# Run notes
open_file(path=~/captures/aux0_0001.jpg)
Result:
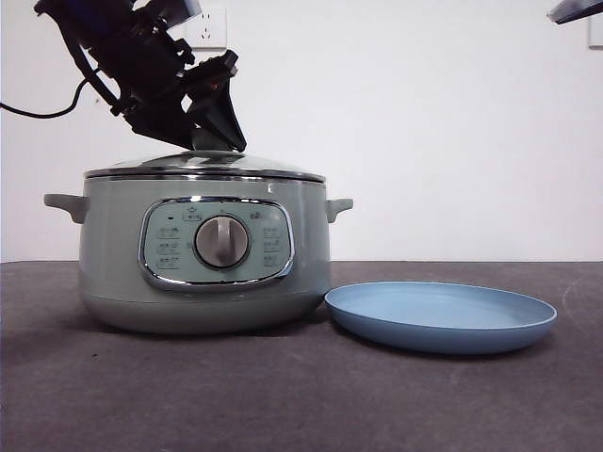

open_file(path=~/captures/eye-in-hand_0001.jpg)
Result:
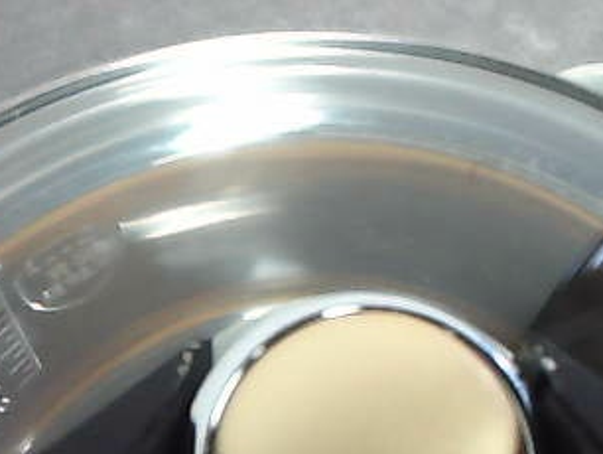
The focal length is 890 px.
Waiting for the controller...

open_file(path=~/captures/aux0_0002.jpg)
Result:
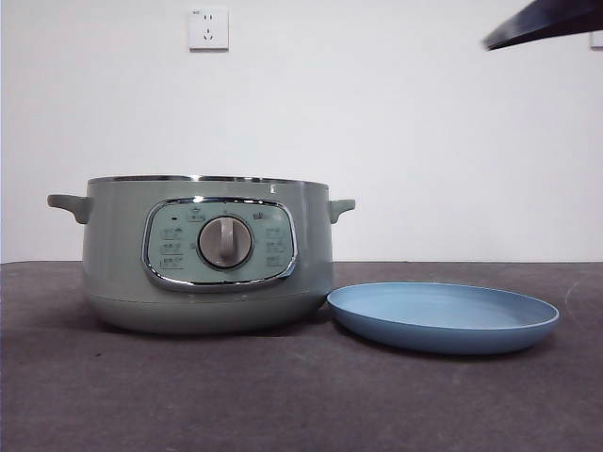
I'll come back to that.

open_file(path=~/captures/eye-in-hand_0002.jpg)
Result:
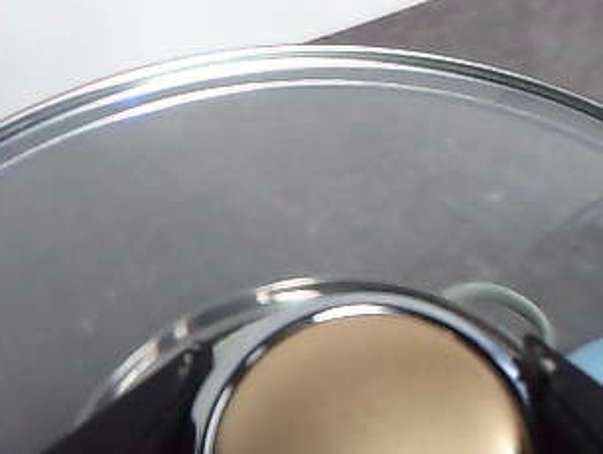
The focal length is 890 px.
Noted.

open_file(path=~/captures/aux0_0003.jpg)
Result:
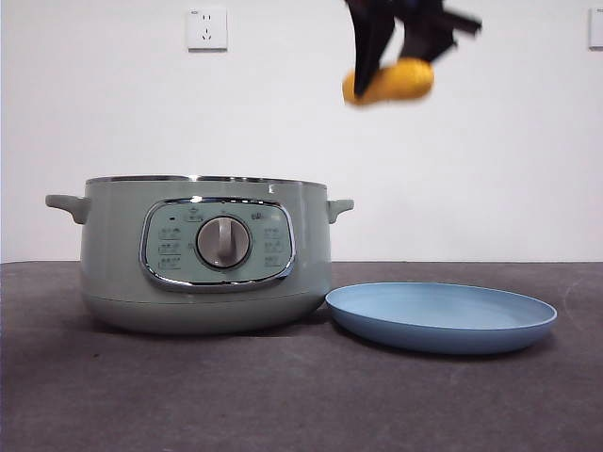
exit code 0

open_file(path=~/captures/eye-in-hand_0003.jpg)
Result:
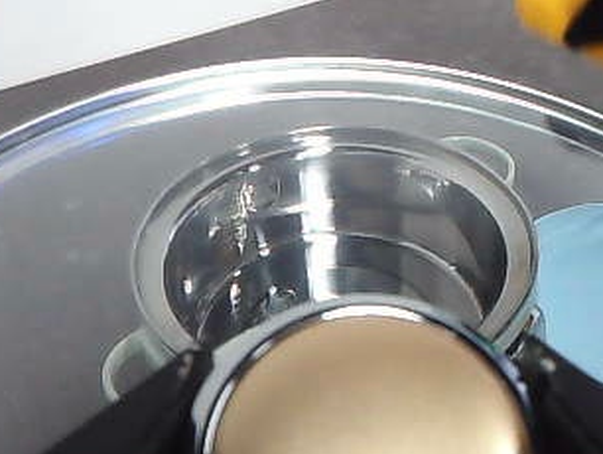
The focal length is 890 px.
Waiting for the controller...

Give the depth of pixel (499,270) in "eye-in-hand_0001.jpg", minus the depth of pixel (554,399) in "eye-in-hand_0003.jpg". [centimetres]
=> 6.9
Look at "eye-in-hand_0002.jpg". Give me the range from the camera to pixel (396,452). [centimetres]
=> 10.0
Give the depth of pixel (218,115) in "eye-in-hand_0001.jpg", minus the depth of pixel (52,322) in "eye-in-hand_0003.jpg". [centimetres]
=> -46.7
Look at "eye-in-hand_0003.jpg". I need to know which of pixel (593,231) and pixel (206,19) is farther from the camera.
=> pixel (206,19)
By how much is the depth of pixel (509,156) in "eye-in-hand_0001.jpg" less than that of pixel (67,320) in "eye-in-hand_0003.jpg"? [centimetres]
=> 47.2
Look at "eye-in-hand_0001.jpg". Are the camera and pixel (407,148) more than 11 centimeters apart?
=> yes
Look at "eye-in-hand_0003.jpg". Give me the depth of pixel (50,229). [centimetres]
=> 71.0
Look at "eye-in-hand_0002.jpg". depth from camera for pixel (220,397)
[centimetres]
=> 10.9
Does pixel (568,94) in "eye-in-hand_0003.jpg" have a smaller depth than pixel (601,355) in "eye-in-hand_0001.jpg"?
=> no
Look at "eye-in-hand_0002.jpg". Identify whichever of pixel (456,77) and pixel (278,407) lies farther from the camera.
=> pixel (456,77)
